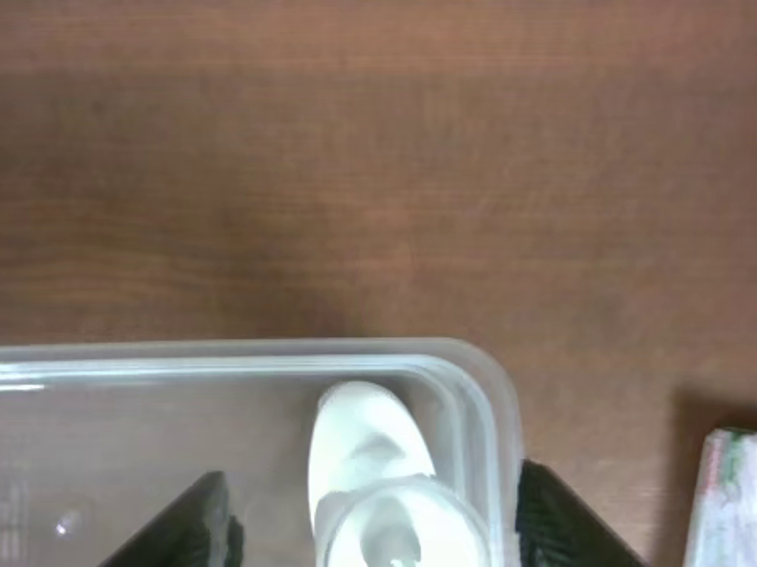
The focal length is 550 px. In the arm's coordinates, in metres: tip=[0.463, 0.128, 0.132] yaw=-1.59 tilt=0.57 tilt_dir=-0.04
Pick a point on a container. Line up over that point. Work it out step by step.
Container: at (4, 454)
Spot straight below the gripper: (347, 431)
Error right in the picture ≈ -0.147 m
Error up in the picture ≈ -0.011 m
Picture right, in the arm's axes = (cos(yaw), sin(yaw)) = (cos(-1.59), sin(-1.59)) = (-0.019, -1.000)
Picture up, in the arm's axes = (-sin(yaw), cos(yaw)) = (1.000, -0.019)
Move = error right * picture right + error up * picture up = -0.147 * (-0.019, -1.000) + (-0.011) * (1.000, -0.019) = (-0.008, 0.147) m
New position = tip + move = (0.463, 0.128) + (-0.008, 0.147) = (0.455, 0.275) m
Length of the move = sqrt((-0.008)^2 + 0.147^2) = 0.147 m
Lined up before moving (within 0.02 m)? 0.147 >= 0.02, so no
